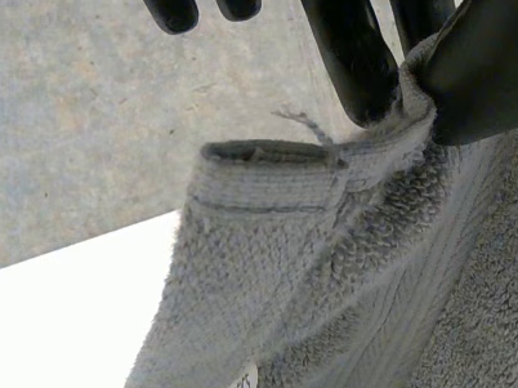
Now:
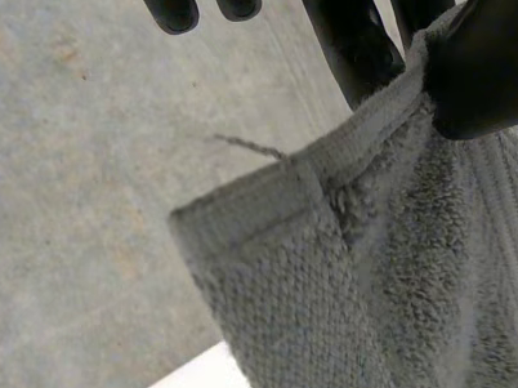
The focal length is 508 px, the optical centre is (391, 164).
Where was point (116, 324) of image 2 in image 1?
[46, 173]
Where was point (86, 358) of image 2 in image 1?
[8, 201]
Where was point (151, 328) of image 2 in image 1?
[82, 186]
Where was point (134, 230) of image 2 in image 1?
[83, 80]
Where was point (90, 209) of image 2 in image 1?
[39, 47]
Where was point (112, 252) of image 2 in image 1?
[55, 97]
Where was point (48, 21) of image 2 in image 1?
out of view
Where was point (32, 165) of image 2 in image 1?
out of view
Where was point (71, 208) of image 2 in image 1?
[18, 40]
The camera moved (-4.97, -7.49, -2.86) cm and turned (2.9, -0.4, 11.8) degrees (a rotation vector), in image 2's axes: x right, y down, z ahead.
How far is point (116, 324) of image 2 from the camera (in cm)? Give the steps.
Same point in image 1: (46, 173)
Lens distortion: small
Without the rotation = (46, 173) rotated by (-2.9, 0.4, -11.8) degrees = (61, 269)
Shift in x = 61 - 116 = -55 px
Pixels from centre = 61 - 391 = -330 px
Depth = (focal length × move right - pixels from centre × move ahead) / shift = (508 × (-4.97) - (-330) × (-2.86)) / (-55) = (-2524.76 - 943.8) / (-55) = -3468.56 / (-55) = 63.1 cm
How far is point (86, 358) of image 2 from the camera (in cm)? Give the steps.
Same point in image 1: (8, 201)
Lens distortion: small
Without the rotation = (8, 201) rotated by (-2.9, 0.4, -11.8) degrees = (28, 304)
Shift in x = 28 - 86 = -58 px
Pixels from centre = 28 - 391 = -363 px
Depth = (focal length × move right - pixels from centre × move ahead) / shift = (508 × (-4.97) - (-363) × (-2.86)) / (-58) = (-2524.76 - 1038.18) / (-58) = -3562.94 / (-58) = 61.4 cm
